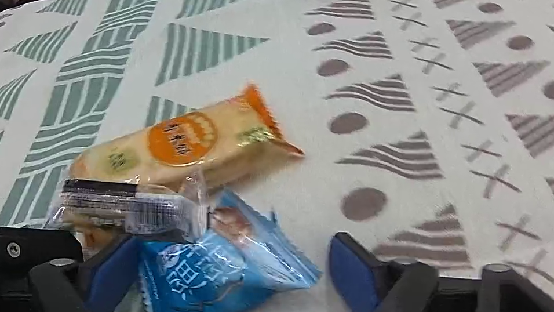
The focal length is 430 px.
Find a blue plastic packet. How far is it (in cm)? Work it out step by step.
Position in the image: (194, 287)
Opposite edges: (144, 299), (281, 231)
Apparent size = √((281 - 144)² + (299 - 231)²) = 153 px
True size ≈ 4.8 cm
Distance from the camera = focal length · true size / apparent size = 430 · 4.8 / 153 = 13.5 cm
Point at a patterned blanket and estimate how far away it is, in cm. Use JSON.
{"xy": [481, 98], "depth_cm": 19.6}
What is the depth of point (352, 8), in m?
0.283
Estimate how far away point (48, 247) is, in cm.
10.9
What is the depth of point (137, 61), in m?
0.291
